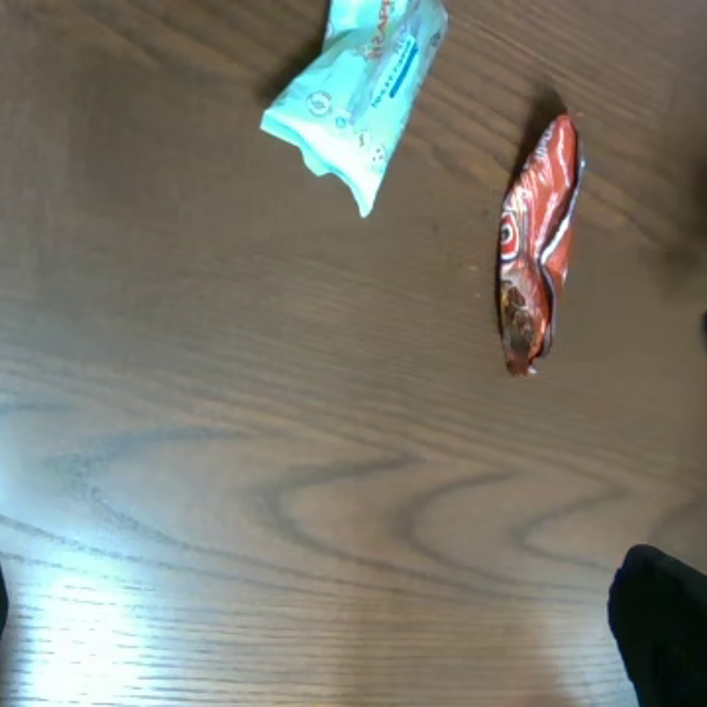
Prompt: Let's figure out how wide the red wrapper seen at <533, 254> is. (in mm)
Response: 44 millimetres

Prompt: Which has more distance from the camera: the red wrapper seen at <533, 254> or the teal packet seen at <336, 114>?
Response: the red wrapper

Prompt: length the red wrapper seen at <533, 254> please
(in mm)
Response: 166 millimetres

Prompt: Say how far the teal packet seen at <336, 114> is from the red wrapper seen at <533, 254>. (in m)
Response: 0.165 metres

